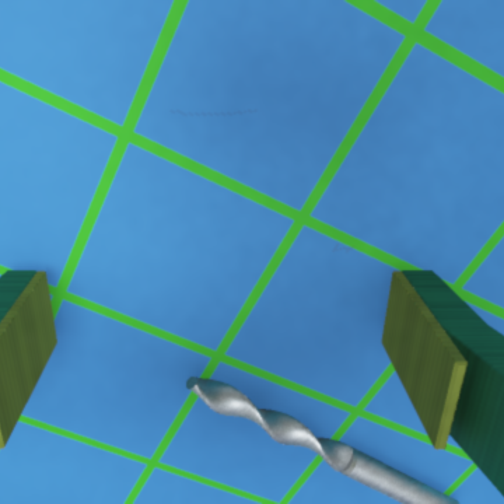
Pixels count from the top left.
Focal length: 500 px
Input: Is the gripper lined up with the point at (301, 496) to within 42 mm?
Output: No
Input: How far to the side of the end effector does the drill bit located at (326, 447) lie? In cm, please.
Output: Right: 3.1 cm
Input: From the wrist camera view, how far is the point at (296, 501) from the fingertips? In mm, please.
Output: 80 mm
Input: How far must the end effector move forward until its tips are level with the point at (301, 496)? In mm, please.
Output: 5 mm
